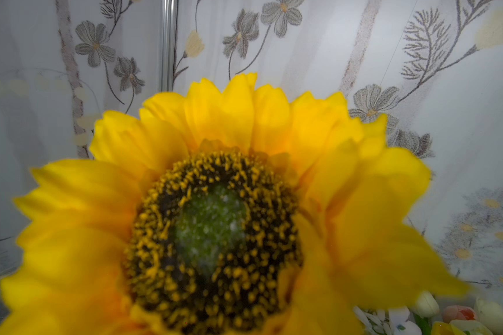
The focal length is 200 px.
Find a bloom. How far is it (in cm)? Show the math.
Location: (93, 35)
Edge pixels: (75, 50), (108, 37)
Span in pixels = sqrt((108 - 75)**2 + (50 - 37)**2) = 35 px
Actual span ~ 8.7 cm
Distance from the camera = focal length * actual span / span in pixels = 200 * 8.7 / 35 = 49.7 cm
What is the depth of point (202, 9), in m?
0.568
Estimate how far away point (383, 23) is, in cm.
36.3
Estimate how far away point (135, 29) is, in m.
0.563
